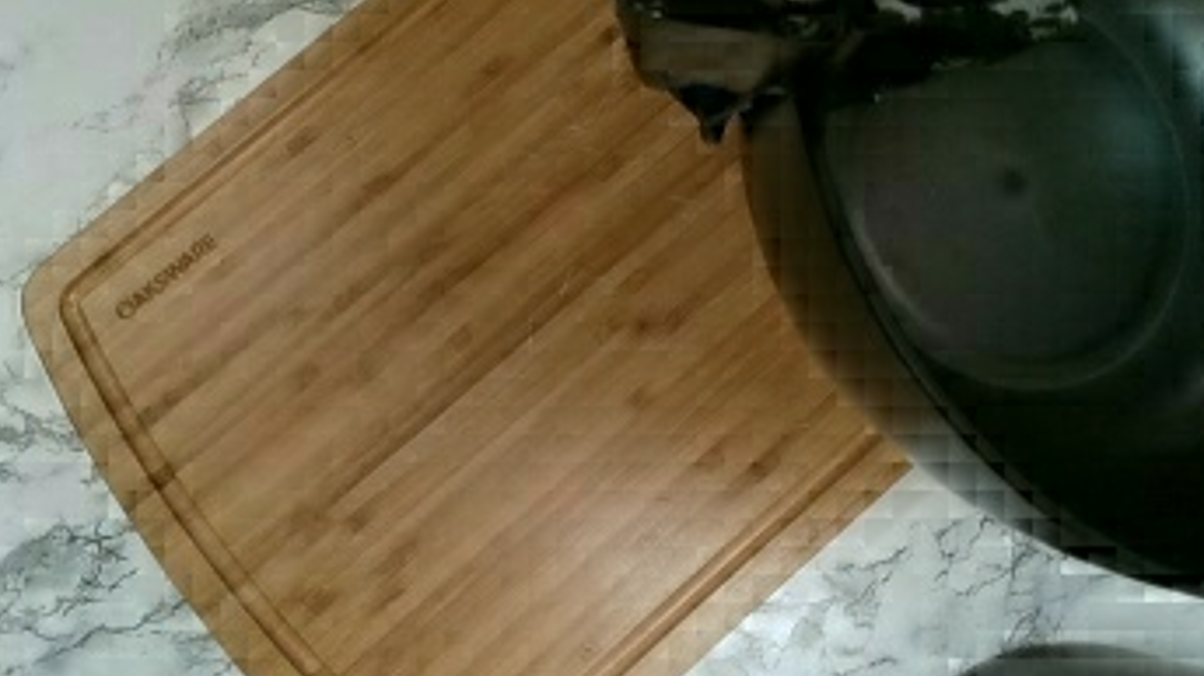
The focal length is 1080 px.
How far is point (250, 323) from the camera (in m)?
0.445
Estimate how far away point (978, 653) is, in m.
0.413
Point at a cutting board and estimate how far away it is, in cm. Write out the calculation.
Position in the image: (449, 376)
Edge pixels: (240, 107), (692, 664)
Size in pixels = √((692 - 240)² + (664 - 107)²) = 717 px
Real size ≈ 29.6 cm
Distance = focal length · real size / size in pixels = 1080 · 29.6 / 717 = 44.6 cm
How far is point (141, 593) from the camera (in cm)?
43.5
